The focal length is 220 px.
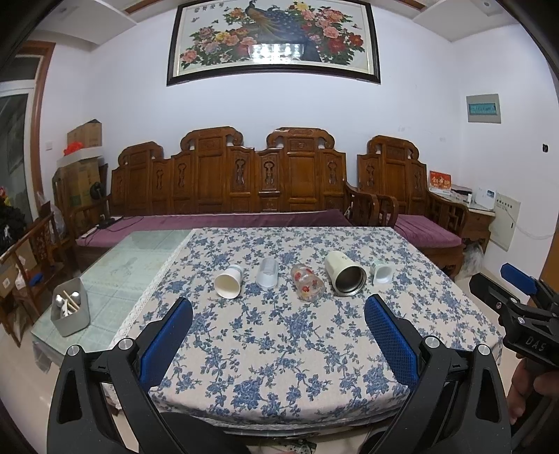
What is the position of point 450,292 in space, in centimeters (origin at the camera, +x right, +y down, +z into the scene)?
(53.6, 17.4, 50.0)

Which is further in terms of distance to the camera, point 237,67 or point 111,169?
point 111,169

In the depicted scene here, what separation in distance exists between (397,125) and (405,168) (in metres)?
0.391

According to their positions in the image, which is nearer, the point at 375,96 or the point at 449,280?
the point at 449,280

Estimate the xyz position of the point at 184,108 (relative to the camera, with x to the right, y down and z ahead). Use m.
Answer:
(-0.788, -1.074, 1.421)

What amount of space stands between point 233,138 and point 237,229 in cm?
93.0

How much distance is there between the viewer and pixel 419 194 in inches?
62.32

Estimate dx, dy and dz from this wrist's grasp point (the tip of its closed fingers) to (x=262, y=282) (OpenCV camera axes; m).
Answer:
(-0.047, 0.090, 0.449)

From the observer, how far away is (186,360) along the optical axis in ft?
1.124

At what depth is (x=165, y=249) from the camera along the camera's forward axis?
78.4cm

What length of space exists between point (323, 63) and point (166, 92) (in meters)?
1.342

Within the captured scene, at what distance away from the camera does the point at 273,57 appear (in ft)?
4.168

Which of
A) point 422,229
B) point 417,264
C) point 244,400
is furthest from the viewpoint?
point 422,229

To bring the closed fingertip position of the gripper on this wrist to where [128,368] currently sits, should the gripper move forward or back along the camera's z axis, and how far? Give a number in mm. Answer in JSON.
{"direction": "back", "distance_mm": 79}

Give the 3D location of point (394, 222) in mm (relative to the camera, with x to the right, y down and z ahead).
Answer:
(651, -82, 1088)

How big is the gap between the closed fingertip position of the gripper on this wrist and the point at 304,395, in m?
0.283

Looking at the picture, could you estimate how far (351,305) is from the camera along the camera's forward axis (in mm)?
505

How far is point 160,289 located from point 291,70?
1.723 metres

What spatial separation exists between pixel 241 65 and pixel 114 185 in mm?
1558

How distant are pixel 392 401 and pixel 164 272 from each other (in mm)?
709

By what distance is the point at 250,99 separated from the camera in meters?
1.421

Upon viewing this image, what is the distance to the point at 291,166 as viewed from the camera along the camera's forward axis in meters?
1.569

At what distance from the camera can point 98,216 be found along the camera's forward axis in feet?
4.531

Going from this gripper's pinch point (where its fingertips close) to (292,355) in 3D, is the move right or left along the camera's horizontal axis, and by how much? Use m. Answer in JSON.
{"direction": "right", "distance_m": 0.025}

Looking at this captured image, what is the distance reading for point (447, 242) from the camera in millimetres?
1084

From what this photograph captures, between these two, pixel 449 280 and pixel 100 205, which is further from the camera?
pixel 100 205

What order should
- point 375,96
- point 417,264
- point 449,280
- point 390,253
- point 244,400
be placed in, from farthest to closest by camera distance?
point 375,96
point 390,253
point 417,264
point 449,280
point 244,400
